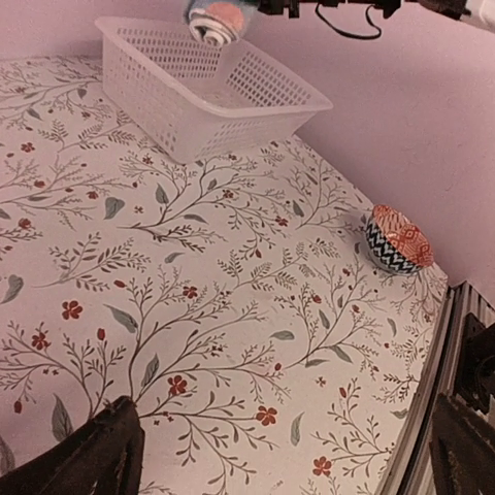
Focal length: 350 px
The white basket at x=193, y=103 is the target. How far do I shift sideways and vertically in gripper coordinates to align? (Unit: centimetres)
In the gripper frame, pointing the fingers straight at the white basket at x=193, y=103 calls for a shift of 9.1 centimetres to the left and 7.3 centimetres up.

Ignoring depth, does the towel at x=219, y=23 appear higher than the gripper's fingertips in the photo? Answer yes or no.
Yes.

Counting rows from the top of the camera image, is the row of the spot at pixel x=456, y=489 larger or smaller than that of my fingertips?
The row number is larger for the spot at pixel x=456, y=489.

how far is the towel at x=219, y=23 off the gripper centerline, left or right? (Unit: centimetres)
Roughly 7.0 centimetres to the left for the towel at x=219, y=23.

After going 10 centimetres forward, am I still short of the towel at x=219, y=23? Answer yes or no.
Yes

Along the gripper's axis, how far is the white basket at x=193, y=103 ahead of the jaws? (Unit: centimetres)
28.2 centimetres from the fingertips.

